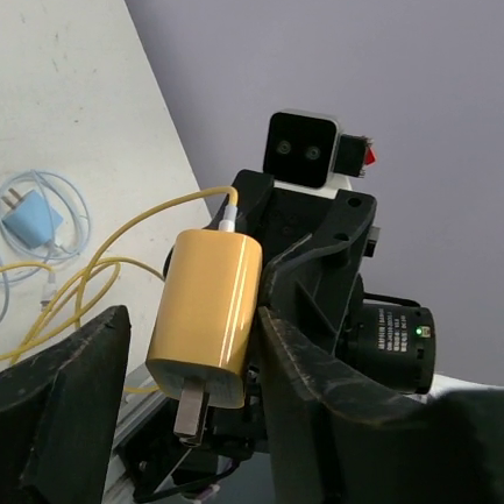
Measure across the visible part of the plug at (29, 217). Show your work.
Real size ≈ 4.5 cm
Endpoints: (13, 234), (46, 201)
Size in pixels = √((46 - 13)² + (234 - 201)²) = 47 px
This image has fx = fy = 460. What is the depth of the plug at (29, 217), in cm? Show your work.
Depth = focal length · real size / size in pixels = 460 · 4.5 / 47 = 44.0 cm
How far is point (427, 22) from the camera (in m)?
0.547
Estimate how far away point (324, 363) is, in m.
0.095
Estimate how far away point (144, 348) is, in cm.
56.2
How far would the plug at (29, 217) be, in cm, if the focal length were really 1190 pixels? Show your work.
Depth = focal length · real size / size in pixels = 1190 · 4.5 / 47 = 113.9 cm
